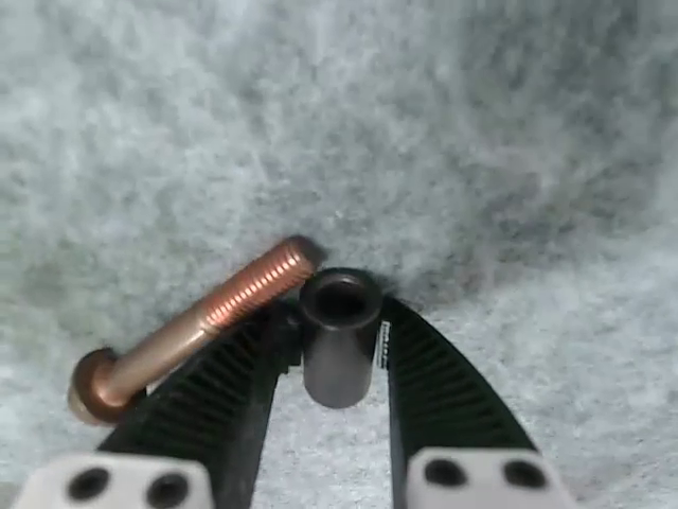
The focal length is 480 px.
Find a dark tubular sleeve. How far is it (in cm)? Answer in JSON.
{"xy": [340, 365], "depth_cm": 10.5}
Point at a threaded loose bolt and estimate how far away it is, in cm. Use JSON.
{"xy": [201, 317], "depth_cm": 11.0}
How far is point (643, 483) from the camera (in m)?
0.20
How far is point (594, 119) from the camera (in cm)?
8.2
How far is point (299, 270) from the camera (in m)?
0.10
